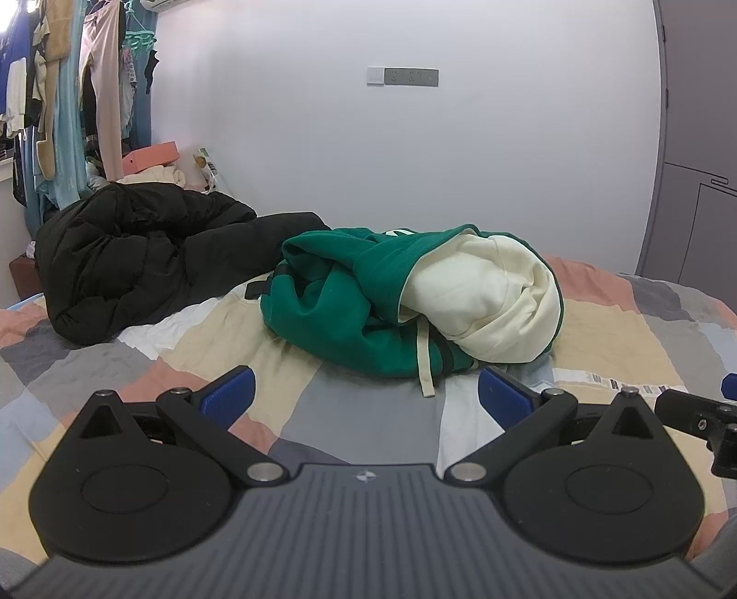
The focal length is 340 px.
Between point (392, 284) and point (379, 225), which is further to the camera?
point (379, 225)

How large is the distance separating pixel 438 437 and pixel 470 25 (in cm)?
169.2

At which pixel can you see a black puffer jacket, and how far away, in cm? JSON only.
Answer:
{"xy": [138, 258], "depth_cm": 46.5}

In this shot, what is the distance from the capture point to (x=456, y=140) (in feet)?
4.785

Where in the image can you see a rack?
[69, 92]

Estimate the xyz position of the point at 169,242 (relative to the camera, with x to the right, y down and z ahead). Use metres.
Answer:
(-0.371, -0.103, 0.544)

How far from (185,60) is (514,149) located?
186.4cm

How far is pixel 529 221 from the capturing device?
61.38 inches

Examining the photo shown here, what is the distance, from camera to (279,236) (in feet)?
2.099

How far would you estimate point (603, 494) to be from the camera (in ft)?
0.150

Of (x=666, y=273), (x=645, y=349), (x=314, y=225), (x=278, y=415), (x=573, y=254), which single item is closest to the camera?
(x=278, y=415)

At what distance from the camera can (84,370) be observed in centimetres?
34.2

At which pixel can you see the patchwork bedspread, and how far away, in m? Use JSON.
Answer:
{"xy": [378, 424], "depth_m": 0.326}

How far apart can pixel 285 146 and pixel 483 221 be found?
3.490 feet

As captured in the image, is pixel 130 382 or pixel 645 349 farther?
pixel 645 349

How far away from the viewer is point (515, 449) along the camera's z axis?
0.225ft

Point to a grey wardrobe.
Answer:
(696,161)

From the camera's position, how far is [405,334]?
0.390 meters

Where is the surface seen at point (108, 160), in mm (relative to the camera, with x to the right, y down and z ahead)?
(-1085, -565, 1013)

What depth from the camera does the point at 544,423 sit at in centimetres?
7.9

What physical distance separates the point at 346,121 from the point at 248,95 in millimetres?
559
